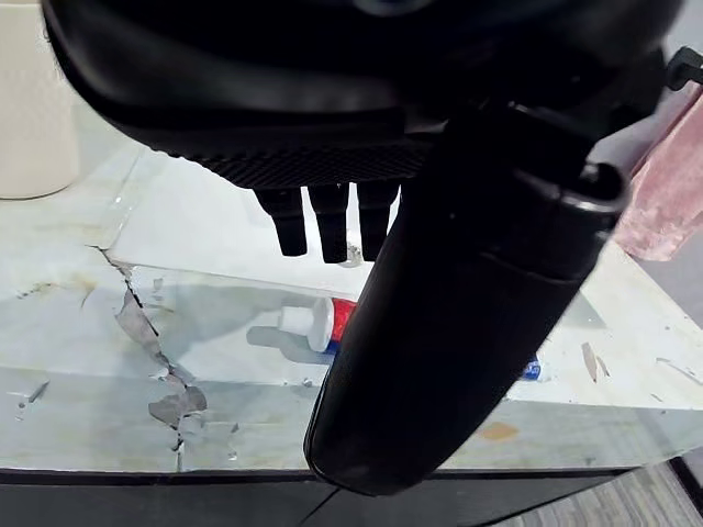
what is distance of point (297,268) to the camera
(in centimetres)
25.6 centimetres
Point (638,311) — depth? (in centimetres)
39.1 centimetres
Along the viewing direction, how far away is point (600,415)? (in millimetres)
277 millimetres
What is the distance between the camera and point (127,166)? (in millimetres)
273 millimetres
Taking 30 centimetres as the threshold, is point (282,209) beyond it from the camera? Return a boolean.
false
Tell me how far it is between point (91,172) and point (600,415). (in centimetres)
44.6 centimetres
